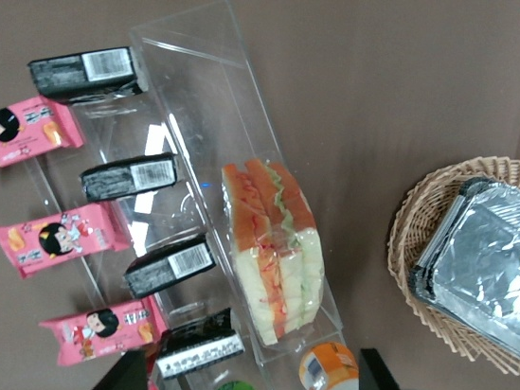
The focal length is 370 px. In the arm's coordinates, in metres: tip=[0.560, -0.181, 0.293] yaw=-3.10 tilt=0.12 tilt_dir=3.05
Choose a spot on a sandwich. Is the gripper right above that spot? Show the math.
Sandwich: at (275, 250)
Going straight down, the gripper lands at: (249, 295)
Error right in the picture ~ 0.014 m
Error up in the picture ~ 0.033 m
Picture right, in the arm's axes = (cos(yaw), sin(yaw)) = (cos(-3.10), sin(-3.10)) = (-0.999, -0.042)
Picture up, in the arm's axes = (-sin(yaw), cos(yaw)) = (0.042, -0.999)
Move = error right * picture right + error up * picture up = 0.014 * (-0.999, -0.042) + 0.033 * (0.042, -0.999) = (-0.013, -0.034) m
Goal = tip + move = (0.560, -0.181) + (-0.013, -0.034) = (0.547, -0.215) m
Distance to move = sqrt((-0.013)**2 + (-0.034)**2) = 0.036 m
Lined up (within 0.02 m)? 0.036 >= 0.02, so no
